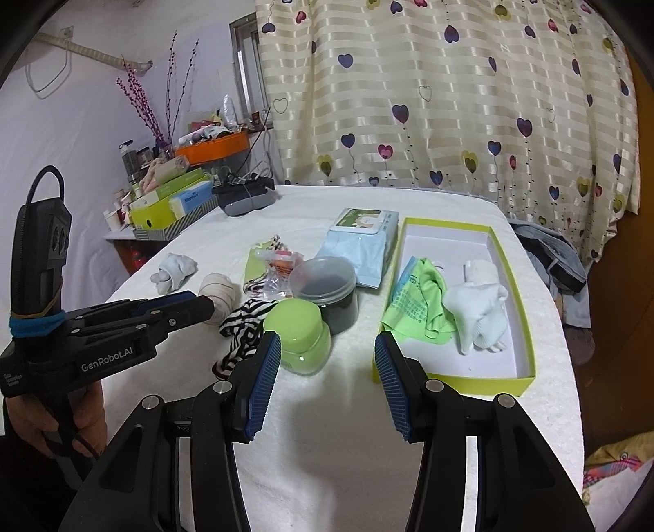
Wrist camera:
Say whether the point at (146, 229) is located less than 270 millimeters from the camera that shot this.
no
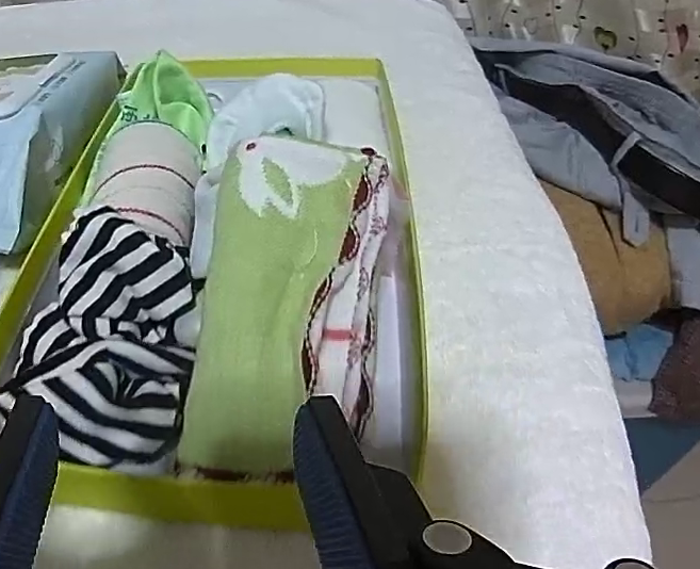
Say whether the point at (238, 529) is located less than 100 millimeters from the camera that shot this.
no
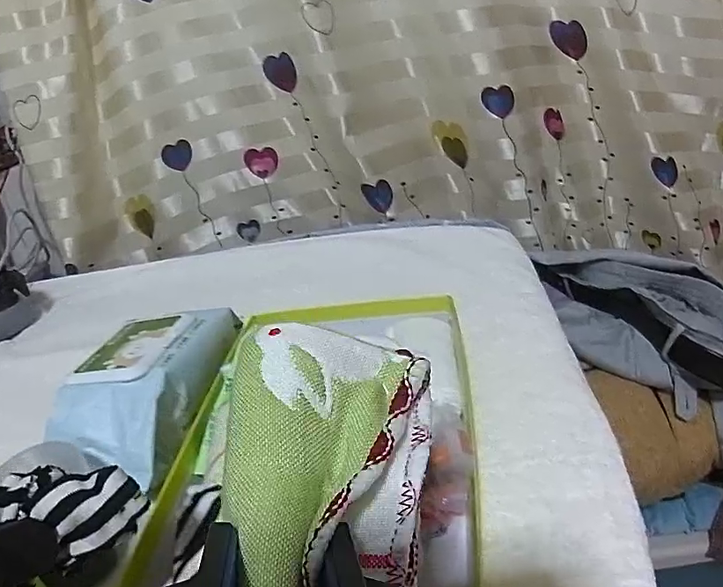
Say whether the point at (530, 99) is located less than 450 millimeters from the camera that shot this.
no
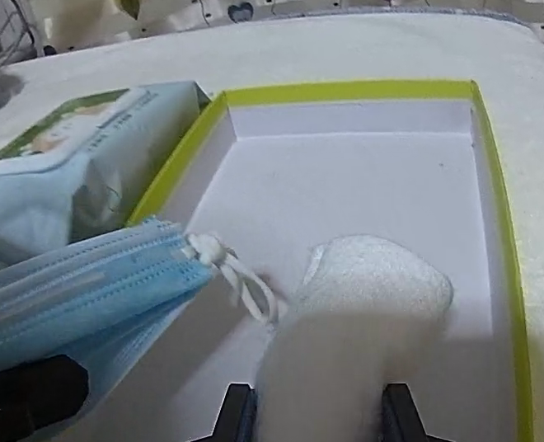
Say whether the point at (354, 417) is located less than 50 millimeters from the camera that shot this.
no
